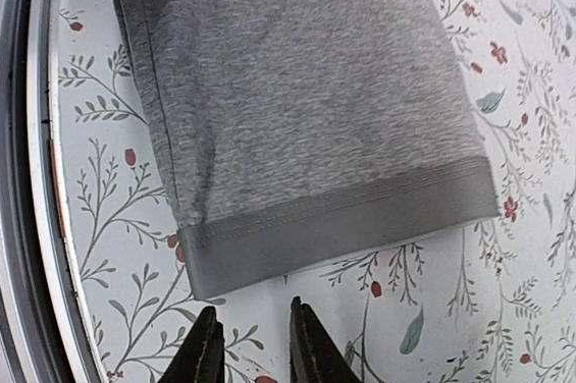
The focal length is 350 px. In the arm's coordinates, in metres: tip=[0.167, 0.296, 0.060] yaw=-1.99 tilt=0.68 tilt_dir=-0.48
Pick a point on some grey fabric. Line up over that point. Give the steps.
Grey fabric: pixel (298, 77)
Going straight down, the gripper lands at: (250, 287)
Error right in the picture ≈ 0.026 m
Error up in the picture ≈ 0.099 m
Picture right, in the arm's axes = (cos(yaw), sin(yaw)) = (cos(-1.99), sin(-1.99)) = (-0.407, -0.913)
Picture up, in the arm's axes = (-sin(yaw), cos(yaw)) = (0.913, -0.407)
Move = error right * picture right + error up * picture up = 0.026 * (-0.407, -0.913) + 0.099 * (0.913, -0.407) = (0.080, -0.064) m
New position = tip + move = (0.167, 0.296) + (0.080, -0.064) = (0.247, 0.232) m
Length of the move = sqrt(0.080^2 + (-0.064)^2) = 0.102 m
Already lined up (within 0.02 m)? 0.102 >= 0.02, so no
